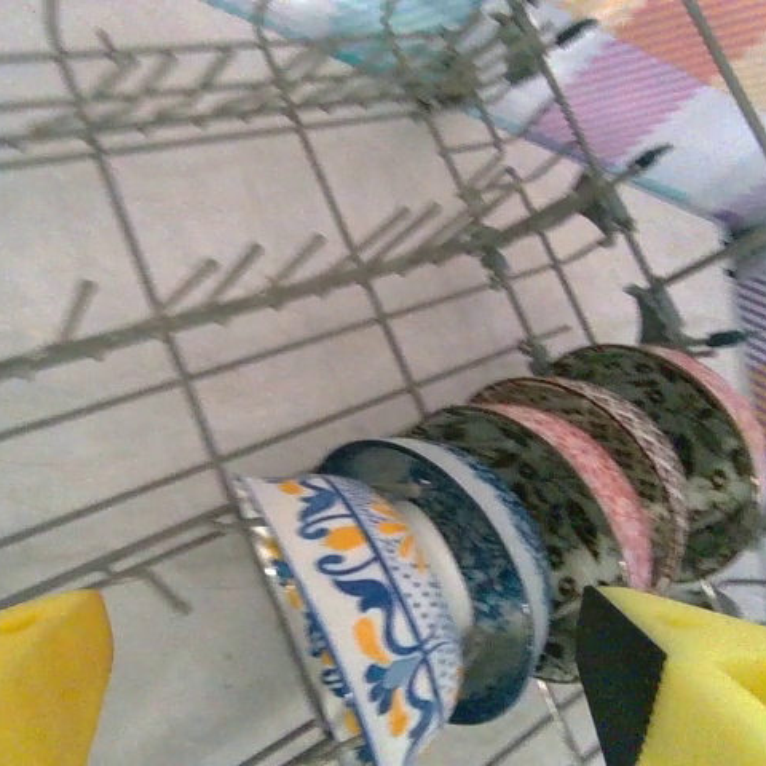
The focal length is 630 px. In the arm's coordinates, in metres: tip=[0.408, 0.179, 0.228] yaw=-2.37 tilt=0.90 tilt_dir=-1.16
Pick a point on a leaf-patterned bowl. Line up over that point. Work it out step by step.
Leaf-patterned bowl: pixel (492, 535)
Where the gripper would land: (150, 626)
Gap right in the image: about 0.092 m
Gap up in the image: about 0.027 m
Image right, in the arm's axes = (cos(yaw), sin(yaw)) = (cos(-2.37), sin(-2.37)) = (-0.717, -0.697)
Image up, in the arm's axes = (-sin(yaw), cos(yaw)) = (0.697, -0.717)
Move = gap right * image right + gap up * image up = 0.092 * (-0.717, -0.697) + 0.027 * (0.697, -0.717) = (-0.047, -0.083) m
Target = tip + move = (0.408, 0.179) + (-0.047, -0.083) = (0.361, 0.096) m
Distance to move = sqrt((-0.047)^2 + (-0.083)^2) = 0.095 m
Lined up to begin with (within 0.02 m)? 0.095 >= 0.02, so no
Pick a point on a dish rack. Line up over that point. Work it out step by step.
Dish rack: pixel (63, 112)
Where the gripper would land: (150, 626)
Gap right in the image: about -0.068 m
Gap up in the image: about 0.235 m
Image right, in the arm's axes = (cos(yaw), sin(yaw)) = (cos(-2.37), sin(-2.37)) = (-0.717, -0.697)
Image up, in the arm's axes = (-sin(yaw), cos(yaw)) = (0.697, -0.717)
Move = gap right * image right + gap up * image up = -0.068 * (-0.717, -0.697) + 0.235 * (0.697, -0.717) = (0.213, -0.121) m
Target = tip + move = (0.408, 0.179) + (0.213, -0.121) = (0.621, 0.058) m
Distance to move = sqrt(0.213^2 + (-0.121)^2) = 0.245 m
Lined up to begin with (within 0.02 m)? 0.245 >= 0.02, so no
